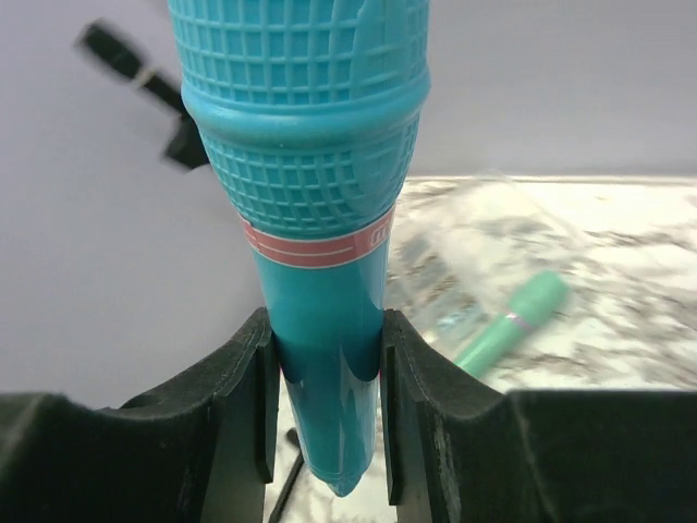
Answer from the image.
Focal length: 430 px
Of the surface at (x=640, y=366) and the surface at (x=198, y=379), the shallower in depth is the surface at (x=198, y=379).
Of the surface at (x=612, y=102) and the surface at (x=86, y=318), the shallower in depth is the surface at (x=612, y=102).
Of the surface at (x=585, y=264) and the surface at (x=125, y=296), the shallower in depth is the surface at (x=585, y=264).
